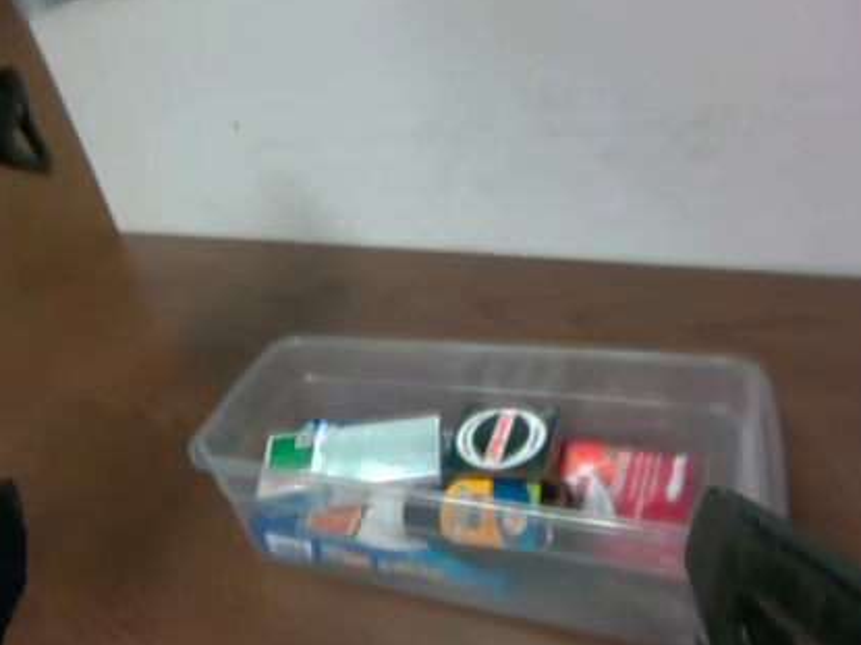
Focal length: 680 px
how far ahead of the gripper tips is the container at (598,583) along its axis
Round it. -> 17 cm or so.
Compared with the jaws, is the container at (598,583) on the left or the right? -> Right, that's it.
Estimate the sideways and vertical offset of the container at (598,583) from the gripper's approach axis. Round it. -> It's 12 cm right and 19 cm down in the gripper's frame.
